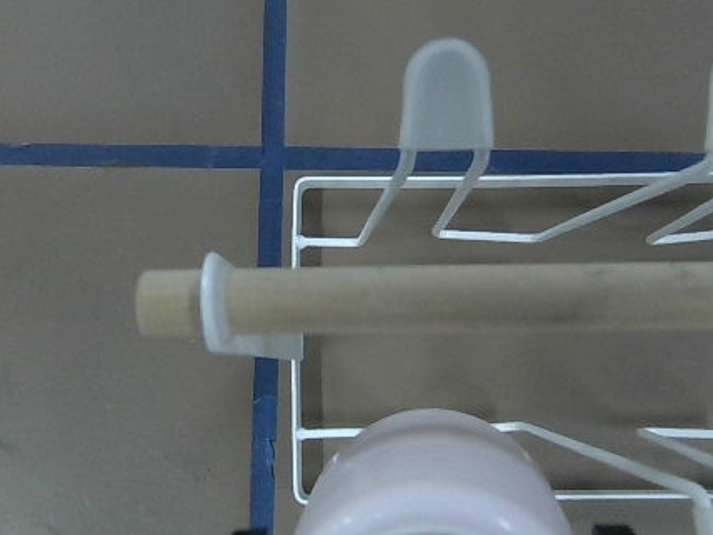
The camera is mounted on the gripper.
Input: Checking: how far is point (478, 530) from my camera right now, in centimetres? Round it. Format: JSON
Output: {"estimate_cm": 14}
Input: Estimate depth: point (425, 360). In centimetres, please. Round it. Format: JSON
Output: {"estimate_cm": 32}
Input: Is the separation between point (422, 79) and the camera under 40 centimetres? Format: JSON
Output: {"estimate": true}
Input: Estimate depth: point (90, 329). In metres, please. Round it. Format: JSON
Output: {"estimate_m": 0.33}
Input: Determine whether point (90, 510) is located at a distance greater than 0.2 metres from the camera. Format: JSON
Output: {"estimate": true}
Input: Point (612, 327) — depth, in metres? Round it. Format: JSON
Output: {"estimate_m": 0.15}
